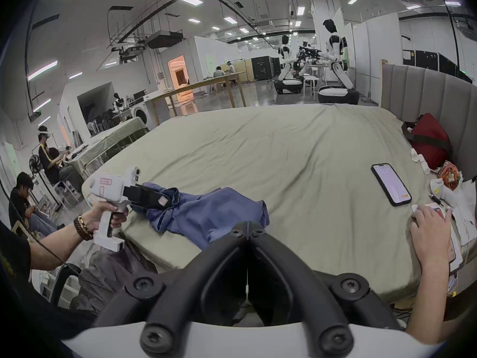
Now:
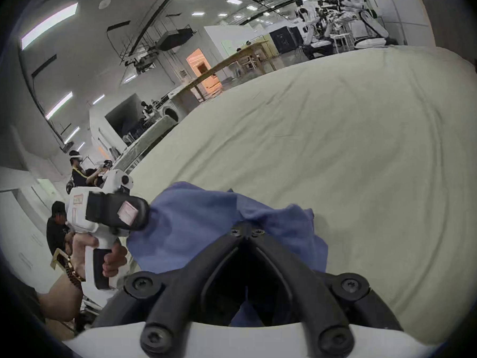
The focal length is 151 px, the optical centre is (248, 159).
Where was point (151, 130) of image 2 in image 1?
[122, 128]
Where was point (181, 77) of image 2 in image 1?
[158, 78]
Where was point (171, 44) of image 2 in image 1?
[159, 43]
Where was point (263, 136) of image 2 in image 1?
[211, 162]
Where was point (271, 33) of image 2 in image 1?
[252, 59]
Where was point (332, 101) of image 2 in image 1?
[254, 149]
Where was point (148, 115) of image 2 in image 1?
[117, 108]
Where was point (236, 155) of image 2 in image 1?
[196, 170]
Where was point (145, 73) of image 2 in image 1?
[126, 64]
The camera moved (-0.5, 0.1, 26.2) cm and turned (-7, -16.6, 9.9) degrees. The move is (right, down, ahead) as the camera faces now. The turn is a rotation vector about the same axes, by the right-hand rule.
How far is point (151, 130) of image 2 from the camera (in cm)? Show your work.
In image 1: (122, 128)
Lens distortion: too large to triangulate
Estimated depth ~ 170.3 cm
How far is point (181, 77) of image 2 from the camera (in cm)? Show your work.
In image 1: (158, 78)
Lens distortion: too large to triangulate
Estimated depth ~ 675.3 cm
